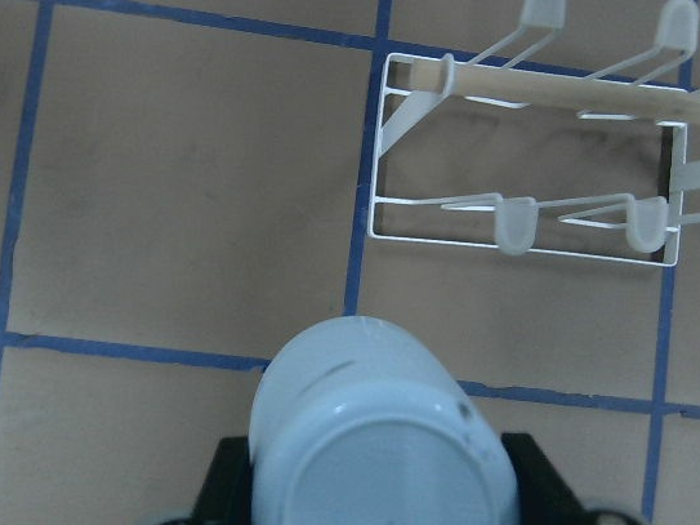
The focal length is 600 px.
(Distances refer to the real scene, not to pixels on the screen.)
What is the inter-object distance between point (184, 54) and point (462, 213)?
226 mm

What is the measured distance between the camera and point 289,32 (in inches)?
16.53

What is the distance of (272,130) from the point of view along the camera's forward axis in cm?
41.9

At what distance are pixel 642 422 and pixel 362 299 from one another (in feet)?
0.743

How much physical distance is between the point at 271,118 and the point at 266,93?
0.018 metres

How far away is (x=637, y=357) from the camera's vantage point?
17.71 inches

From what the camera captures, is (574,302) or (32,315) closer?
(32,315)

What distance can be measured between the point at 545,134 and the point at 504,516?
357 mm

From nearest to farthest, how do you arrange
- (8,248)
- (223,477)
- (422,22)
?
(223,477) < (8,248) < (422,22)

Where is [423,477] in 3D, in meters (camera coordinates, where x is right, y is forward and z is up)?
(0.016, 0.134, -0.047)

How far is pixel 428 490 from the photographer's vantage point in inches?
5.28

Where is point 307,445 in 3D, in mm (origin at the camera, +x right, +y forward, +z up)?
(-9, 132, -40)

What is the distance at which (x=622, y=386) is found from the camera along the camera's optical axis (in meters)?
0.449

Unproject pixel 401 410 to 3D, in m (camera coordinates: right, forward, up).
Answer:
(0.011, 0.133, -0.032)

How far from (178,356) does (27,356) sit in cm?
10.1

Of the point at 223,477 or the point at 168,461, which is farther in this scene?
the point at 168,461

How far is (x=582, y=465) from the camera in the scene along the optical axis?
44.6 centimetres

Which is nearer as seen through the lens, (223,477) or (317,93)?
(223,477)

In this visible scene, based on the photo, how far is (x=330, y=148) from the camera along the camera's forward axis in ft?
1.391

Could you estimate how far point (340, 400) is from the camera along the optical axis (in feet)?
0.440

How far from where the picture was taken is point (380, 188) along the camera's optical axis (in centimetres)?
42.7

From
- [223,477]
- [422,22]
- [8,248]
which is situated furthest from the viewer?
[422,22]

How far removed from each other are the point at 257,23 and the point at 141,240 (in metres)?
0.173
